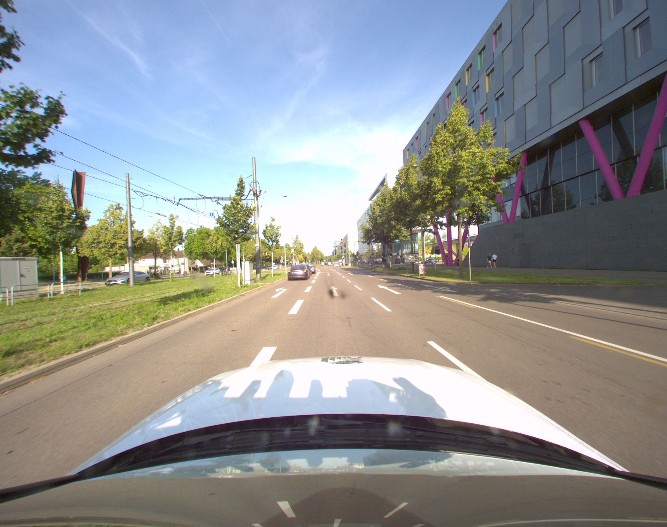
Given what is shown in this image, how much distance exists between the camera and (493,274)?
21078mm

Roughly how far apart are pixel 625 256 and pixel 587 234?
3032 mm

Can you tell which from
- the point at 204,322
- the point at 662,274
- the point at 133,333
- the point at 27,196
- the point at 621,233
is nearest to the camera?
the point at 133,333

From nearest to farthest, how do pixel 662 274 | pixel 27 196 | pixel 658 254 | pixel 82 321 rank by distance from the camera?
pixel 82 321 < pixel 662 274 < pixel 658 254 < pixel 27 196

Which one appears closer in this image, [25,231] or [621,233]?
[621,233]

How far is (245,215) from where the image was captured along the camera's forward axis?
1490 centimetres

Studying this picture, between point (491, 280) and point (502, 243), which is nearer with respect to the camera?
point (491, 280)

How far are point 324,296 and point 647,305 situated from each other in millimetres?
10762

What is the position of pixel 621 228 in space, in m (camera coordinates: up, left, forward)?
(2.29, -19.56, 17.24)

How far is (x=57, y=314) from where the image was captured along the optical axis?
9395mm

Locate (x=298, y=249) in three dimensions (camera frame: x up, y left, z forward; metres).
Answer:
(2.31, 7.53, 47.55)

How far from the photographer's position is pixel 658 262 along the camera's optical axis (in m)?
15.4

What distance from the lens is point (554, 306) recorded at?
7.91m

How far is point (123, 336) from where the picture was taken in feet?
17.1

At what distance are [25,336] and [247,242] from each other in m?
10.8

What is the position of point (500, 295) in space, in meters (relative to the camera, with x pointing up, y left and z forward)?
(-1.41, -7.00, 10.75)

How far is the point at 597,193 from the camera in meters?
20.1

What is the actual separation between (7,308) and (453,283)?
23046mm

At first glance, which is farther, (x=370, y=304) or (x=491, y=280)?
(x=491, y=280)

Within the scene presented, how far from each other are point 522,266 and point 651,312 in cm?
2245

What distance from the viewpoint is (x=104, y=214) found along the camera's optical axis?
36.8 meters

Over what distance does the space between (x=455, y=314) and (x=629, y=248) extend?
19.0 metres

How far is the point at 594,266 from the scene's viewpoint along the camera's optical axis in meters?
19.0
